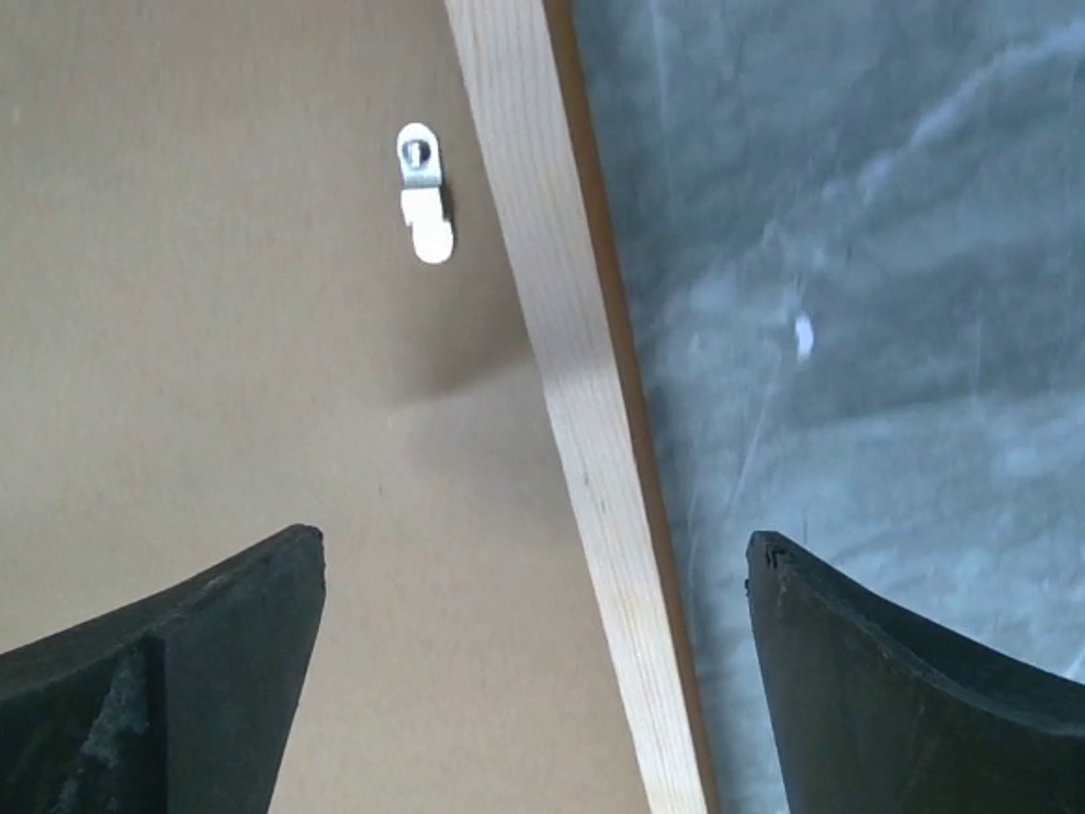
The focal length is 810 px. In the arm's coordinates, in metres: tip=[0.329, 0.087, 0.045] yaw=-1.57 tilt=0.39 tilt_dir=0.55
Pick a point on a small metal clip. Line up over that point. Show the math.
Small metal clip: at (424, 203)
Where the gripper would land: (558, 478)
Error right in the image ~ -0.028 m
Error up in the image ~ 0.052 m
Image right, in the arm's axes = (cos(yaw), sin(yaw)) = (cos(-1.57), sin(-1.57)) = (0.001, -1.000)
Image up, in the arm's axes = (-sin(yaw), cos(yaw)) = (1.000, 0.001)
Move = error right * image right + error up * image up = -0.028 * (0.001, -1.000) + 0.052 * (1.000, 0.001) = (0.052, 0.028) m
New position = tip + move = (0.329, 0.087) + (0.052, 0.028) = (0.381, 0.115) m
Distance to move = sqrt(0.052**2 + 0.028**2) = 0.059 m
Already lined up (within 0.02 m)? 0.059 >= 0.02, so no
